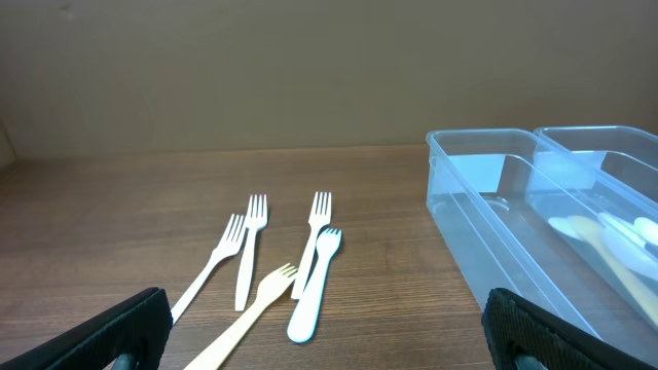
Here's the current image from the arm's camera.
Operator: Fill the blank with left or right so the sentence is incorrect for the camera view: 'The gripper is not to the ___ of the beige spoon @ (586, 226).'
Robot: left
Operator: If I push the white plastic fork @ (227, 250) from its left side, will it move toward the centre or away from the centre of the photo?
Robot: toward the centre
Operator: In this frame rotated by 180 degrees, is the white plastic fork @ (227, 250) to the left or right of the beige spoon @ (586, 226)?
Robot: right
